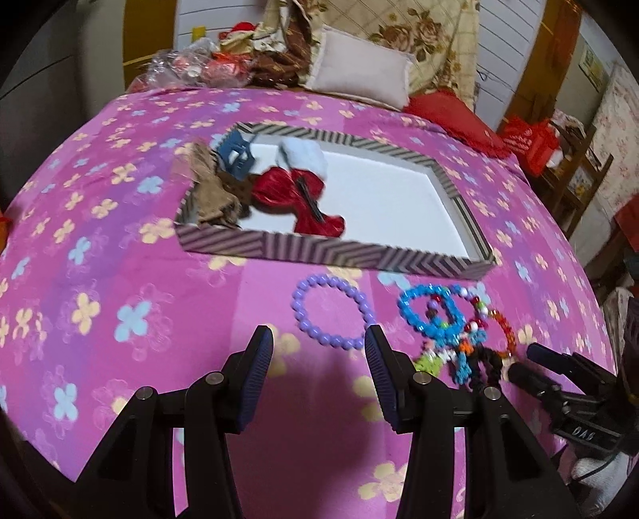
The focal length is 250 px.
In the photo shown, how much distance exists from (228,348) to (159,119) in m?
0.526

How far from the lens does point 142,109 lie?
1.315ft

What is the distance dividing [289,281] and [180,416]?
15.6cm

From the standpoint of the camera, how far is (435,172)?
356 millimetres

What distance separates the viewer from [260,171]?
0.969 ft

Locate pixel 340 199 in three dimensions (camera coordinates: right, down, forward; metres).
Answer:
(0.025, -0.083, 0.288)

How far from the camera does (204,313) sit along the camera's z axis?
17.8cm

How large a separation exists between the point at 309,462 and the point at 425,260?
0.195 metres

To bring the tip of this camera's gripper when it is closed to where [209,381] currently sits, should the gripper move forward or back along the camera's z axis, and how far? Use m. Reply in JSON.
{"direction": "back", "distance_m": 0.057}

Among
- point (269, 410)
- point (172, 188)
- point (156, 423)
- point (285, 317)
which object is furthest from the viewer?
point (172, 188)

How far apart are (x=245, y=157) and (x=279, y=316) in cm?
20.9

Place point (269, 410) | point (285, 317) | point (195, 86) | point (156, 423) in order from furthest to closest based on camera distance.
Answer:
point (195, 86)
point (285, 317)
point (269, 410)
point (156, 423)

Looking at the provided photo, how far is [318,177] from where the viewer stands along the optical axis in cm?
27.0

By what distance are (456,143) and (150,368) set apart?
844 millimetres

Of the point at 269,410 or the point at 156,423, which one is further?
the point at 269,410

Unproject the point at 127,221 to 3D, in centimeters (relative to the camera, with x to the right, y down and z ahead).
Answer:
(-21.9, -5.4, 21.4)

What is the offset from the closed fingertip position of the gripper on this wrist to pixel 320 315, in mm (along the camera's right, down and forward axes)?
(0, 3, 66)

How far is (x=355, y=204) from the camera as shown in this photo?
288 mm

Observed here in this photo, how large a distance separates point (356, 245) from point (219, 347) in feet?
0.441

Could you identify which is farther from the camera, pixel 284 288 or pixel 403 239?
pixel 403 239

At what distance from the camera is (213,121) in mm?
389

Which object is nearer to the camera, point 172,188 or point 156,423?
point 156,423

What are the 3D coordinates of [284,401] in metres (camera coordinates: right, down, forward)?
(-0.025, 0.092, 0.152)

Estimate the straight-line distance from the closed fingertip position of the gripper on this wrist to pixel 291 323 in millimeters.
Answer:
62

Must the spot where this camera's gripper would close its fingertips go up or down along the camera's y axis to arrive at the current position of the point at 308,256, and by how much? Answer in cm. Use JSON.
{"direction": "up", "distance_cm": 4.5}

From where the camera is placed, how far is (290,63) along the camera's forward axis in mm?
651

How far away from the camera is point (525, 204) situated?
473mm
